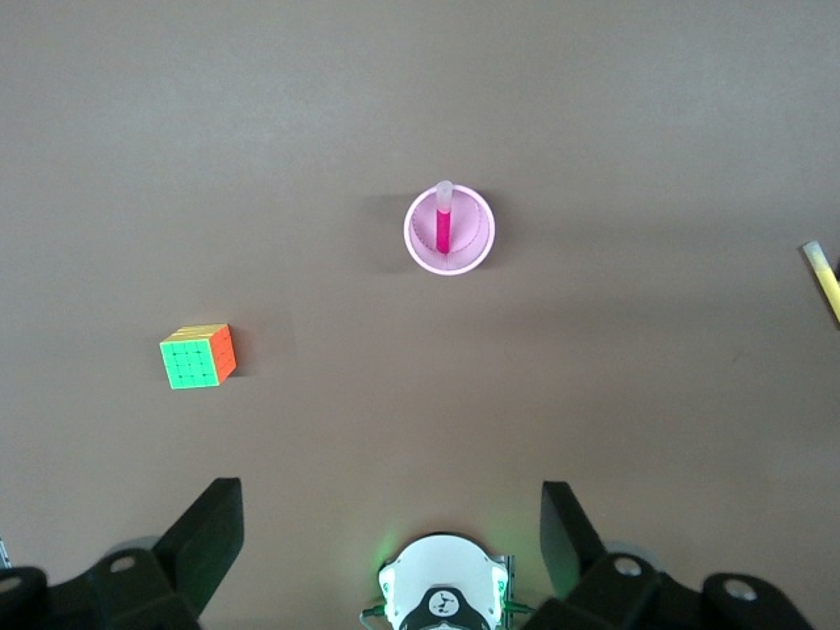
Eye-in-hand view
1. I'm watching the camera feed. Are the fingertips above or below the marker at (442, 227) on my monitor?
below
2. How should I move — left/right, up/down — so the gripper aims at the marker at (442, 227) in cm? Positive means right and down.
(3.0, -12.8)
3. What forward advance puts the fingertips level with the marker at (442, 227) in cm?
39.5
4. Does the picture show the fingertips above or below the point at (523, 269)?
below
